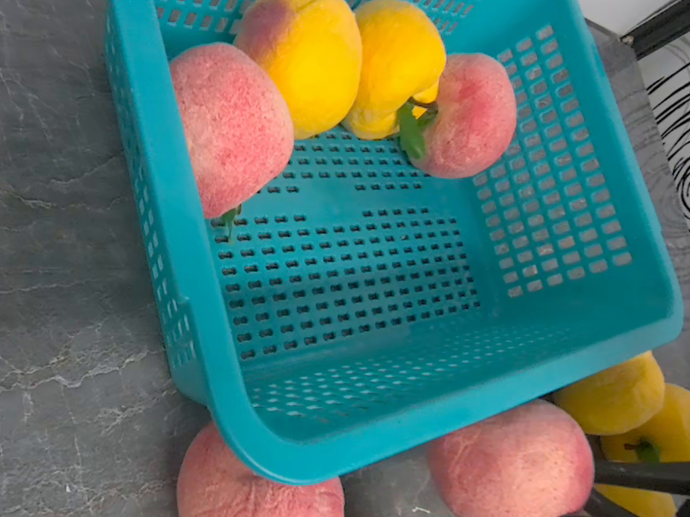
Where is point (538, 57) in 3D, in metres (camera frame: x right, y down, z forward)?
(0.131, -0.134, 0.446)

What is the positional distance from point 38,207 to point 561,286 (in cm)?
35.7

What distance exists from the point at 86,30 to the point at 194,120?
11.6 cm

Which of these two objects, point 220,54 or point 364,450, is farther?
point 220,54

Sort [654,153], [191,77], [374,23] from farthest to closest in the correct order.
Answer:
[654,153], [374,23], [191,77]

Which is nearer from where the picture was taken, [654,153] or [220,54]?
[220,54]

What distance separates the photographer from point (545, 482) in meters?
0.27

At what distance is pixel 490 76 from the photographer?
1.297 feet

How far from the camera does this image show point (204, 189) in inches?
9.23

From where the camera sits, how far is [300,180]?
355 mm

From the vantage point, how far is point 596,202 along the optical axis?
425 millimetres

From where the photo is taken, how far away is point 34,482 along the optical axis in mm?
201

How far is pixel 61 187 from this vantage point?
0.815 ft

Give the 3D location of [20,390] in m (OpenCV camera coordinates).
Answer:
(-0.142, 0.054, 0.208)

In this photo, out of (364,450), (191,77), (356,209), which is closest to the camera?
(364,450)

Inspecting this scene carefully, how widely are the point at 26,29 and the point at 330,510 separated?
0.876 ft

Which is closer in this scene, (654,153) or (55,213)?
(55,213)

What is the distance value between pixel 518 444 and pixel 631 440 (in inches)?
9.75

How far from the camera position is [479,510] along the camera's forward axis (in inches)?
10.77

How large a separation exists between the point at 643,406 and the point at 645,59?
0.61 meters

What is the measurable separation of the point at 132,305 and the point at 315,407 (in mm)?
106

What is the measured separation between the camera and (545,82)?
444 millimetres

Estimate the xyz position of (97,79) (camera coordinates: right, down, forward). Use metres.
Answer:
(-0.136, -0.092, 0.280)
